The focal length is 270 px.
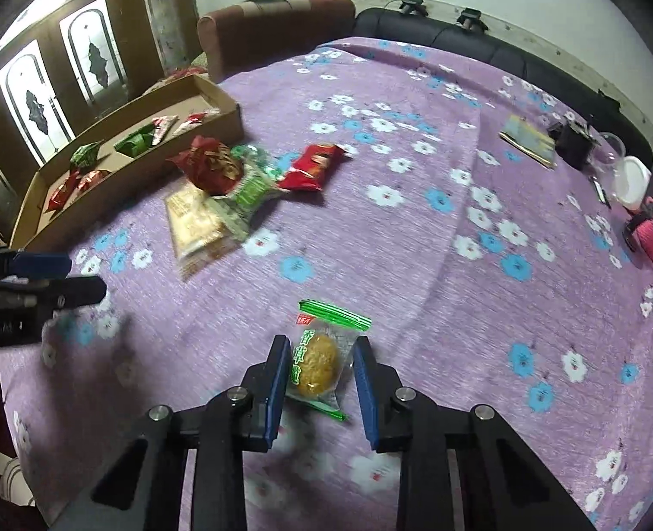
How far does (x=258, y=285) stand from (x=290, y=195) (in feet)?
0.244

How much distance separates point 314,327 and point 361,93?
0.318 m

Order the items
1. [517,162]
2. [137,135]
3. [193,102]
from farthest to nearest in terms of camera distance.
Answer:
[193,102] > [517,162] > [137,135]

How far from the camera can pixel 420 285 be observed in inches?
5.78

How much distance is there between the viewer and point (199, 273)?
15.4 cm

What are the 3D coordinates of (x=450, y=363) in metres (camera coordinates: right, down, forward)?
(0.065, 0.051, 0.122)

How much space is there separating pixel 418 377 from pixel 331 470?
62mm

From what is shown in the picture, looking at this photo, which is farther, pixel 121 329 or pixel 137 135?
pixel 137 135

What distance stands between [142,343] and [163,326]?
1.8 cm

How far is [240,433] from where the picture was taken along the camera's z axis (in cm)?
6.2

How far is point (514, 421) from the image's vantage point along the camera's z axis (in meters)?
0.099

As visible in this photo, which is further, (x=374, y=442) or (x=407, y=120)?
(x=407, y=120)

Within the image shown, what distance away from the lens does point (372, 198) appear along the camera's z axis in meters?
0.184

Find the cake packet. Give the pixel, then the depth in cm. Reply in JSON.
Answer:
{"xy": [318, 363], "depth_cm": 10.9}

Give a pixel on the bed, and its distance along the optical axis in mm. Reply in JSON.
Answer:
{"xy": [454, 263], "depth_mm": 154}

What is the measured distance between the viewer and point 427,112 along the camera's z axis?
0.271m

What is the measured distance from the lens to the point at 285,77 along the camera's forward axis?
0.329m

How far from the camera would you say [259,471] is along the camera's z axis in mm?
94

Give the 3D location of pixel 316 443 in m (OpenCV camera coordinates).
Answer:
(-0.004, 0.082, 0.103)
